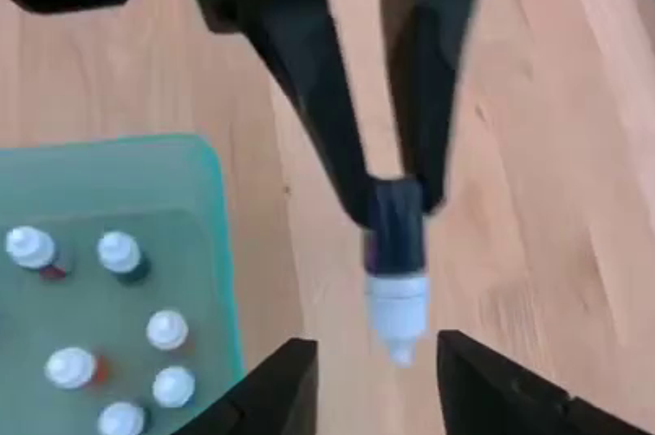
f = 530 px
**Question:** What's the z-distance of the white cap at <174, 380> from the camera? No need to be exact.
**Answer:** Approx. 235mm

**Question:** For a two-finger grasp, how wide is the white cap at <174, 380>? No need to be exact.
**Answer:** Approx. 18mm

